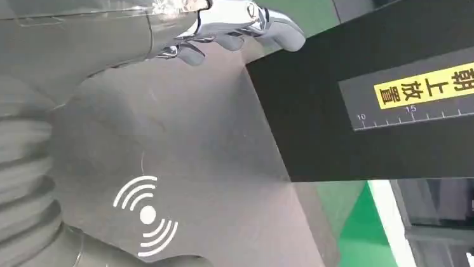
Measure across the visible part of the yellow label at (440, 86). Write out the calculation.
True size ≈ 2.1 cm
Edge pixels: (437, 70), (443, 98)
Size in pixels = √((443 - 437)² + (98 - 70)²) = 29 px
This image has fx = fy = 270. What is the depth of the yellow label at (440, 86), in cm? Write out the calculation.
Depth = focal length · true size / size in pixels = 270 · 2.1 / 29 = 19.6 cm
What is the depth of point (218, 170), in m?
0.24
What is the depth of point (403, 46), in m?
0.20
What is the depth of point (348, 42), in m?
0.23
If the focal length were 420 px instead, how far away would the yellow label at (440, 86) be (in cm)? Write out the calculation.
Depth = focal length · true size / size in pixels = 420 · 2.1 / 29 = 30.4 cm
